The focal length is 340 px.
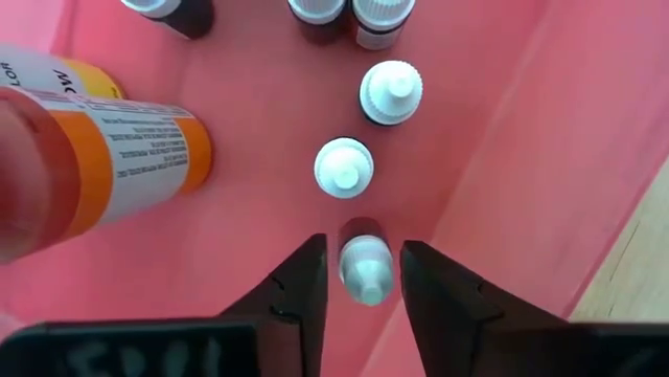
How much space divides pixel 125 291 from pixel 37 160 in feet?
0.353

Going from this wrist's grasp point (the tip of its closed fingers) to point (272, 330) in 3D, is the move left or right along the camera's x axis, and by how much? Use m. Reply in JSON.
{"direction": "left", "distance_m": 0.019}

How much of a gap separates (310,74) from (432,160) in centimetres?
5.9

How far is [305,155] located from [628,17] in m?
0.134

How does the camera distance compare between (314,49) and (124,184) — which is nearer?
(124,184)

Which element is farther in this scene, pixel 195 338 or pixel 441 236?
pixel 441 236

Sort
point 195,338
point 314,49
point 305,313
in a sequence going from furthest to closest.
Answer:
point 314,49 → point 305,313 → point 195,338

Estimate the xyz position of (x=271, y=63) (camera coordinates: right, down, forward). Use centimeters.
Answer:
(-2.6, -4.9, 13.0)

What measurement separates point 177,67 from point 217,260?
0.080 meters

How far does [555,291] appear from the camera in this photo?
14.4cm

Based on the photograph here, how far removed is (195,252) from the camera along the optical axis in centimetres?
14.6

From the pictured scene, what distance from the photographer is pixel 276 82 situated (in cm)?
13.1

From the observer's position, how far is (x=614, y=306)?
0.479 feet

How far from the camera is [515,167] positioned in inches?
5.38

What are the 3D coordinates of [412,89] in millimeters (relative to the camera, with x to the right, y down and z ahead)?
(20, -27, 89)

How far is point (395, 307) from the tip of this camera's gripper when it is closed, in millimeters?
53

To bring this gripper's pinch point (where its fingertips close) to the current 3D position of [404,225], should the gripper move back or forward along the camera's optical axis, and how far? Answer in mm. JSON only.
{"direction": "forward", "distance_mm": 31}

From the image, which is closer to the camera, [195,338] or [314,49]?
[195,338]

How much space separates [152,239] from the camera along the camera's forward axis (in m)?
0.145

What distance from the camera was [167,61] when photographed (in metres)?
0.130

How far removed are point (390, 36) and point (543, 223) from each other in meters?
0.098

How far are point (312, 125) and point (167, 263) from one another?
0.087 meters

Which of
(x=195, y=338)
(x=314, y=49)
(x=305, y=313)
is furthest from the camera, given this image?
(x=314, y=49)

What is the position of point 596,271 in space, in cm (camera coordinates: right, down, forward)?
(11.0, 3.4, 14.3)

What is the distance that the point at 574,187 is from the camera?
0.137 metres

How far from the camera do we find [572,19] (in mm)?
128

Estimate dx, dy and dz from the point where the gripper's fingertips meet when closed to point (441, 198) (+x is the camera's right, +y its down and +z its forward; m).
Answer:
(0.033, -0.016, 0.029)
